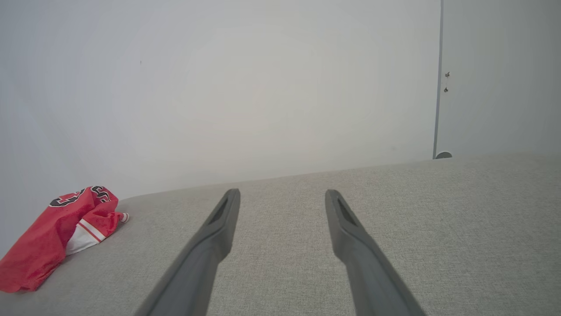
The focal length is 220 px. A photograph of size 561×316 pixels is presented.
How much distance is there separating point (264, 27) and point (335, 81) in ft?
0.71

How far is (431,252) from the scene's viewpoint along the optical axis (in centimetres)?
22.7

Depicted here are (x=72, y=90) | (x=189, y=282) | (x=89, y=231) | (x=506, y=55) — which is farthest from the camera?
(x=72, y=90)

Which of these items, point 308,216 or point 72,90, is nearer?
point 308,216

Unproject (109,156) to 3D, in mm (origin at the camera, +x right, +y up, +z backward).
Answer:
(-595, 3, -748)

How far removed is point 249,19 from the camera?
0.52 metres

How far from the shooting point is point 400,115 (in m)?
0.56

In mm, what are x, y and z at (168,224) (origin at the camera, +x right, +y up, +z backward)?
(-202, -123, -394)

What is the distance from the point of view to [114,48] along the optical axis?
1.940 ft

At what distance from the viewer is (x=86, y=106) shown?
2.229ft

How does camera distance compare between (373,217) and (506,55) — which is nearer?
(373,217)

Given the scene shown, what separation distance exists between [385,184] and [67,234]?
57.7cm

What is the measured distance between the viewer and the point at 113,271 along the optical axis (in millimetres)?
318

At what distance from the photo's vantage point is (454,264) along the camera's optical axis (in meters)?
0.21

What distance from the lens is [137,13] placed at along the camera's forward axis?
21.58 inches

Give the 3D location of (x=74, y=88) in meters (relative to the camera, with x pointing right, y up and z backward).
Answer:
(-0.642, 0.216, -0.657)

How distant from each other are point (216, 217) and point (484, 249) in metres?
0.28

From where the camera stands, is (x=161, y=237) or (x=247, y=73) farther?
(x=247, y=73)

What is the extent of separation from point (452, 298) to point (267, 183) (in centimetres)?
33.3

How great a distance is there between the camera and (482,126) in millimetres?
558

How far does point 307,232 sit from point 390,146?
16.73 inches

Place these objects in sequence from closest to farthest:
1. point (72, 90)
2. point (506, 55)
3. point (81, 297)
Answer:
point (81, 297)
point (506, 55)
point (72, 90)

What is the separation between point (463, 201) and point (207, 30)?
2.054 feet
